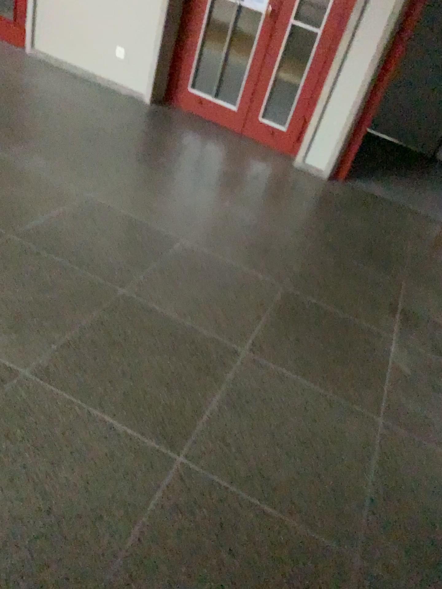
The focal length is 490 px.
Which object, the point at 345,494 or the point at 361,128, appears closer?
the point at 345,494

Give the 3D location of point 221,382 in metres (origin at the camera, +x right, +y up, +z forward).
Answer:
(0.00, -0.41, 2.11)

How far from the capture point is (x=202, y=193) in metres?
3.61

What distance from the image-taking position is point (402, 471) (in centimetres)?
198

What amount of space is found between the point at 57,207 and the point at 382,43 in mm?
2880

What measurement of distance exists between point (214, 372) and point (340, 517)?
0.76 metres

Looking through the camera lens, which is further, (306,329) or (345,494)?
(306,329)

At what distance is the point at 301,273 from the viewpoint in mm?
3053

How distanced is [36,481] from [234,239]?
2000 mm

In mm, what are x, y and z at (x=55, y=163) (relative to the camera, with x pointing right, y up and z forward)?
(-1131, 856, 3336)

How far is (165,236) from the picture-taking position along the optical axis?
2.97 meters

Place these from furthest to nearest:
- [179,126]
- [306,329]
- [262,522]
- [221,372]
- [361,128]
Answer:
[179,126] > [361,128] > [306,329] > [221,372] > [262,522]

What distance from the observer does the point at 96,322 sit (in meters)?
2.20

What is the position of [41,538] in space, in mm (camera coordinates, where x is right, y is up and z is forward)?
(-518, -725, 1410)

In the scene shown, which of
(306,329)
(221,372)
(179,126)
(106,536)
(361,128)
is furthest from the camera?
(179,126)

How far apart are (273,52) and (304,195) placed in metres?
1.41

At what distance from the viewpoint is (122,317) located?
228 centimetres

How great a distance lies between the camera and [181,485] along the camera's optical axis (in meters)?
1.67

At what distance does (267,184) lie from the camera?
13.4 feet

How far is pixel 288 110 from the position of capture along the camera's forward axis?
460cm

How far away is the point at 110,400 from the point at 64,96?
3541mm

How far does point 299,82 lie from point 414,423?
133 inches

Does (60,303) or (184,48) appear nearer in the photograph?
(60,303)
